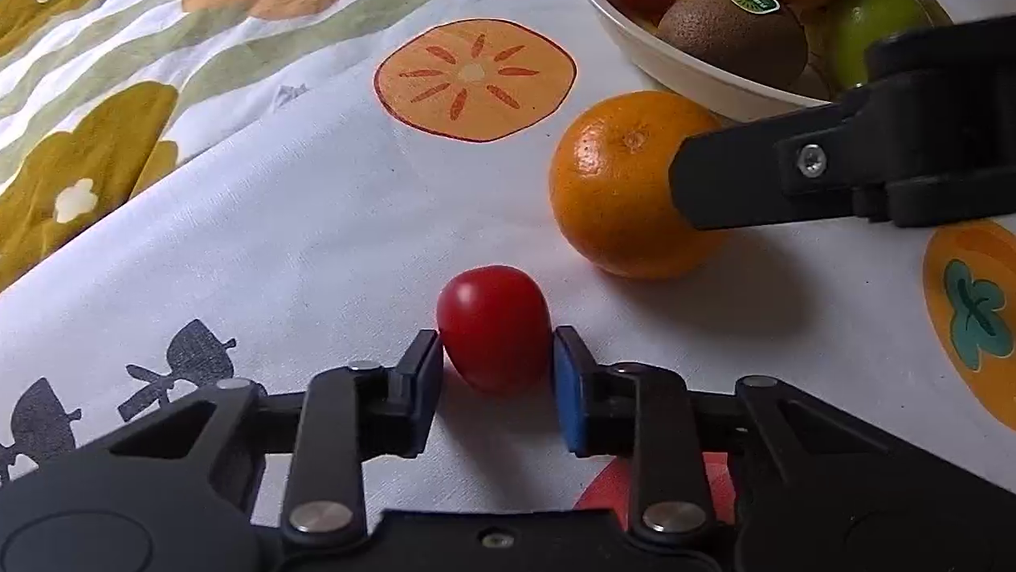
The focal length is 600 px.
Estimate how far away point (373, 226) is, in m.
0.200
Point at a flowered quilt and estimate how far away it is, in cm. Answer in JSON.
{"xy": [179, 23], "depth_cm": 62.3}
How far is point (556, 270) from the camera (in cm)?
18.6
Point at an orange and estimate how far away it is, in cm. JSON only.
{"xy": [608, 179], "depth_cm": 16.0}
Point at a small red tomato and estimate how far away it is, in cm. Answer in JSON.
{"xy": [491, 313], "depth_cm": 14.2}
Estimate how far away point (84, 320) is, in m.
0.175
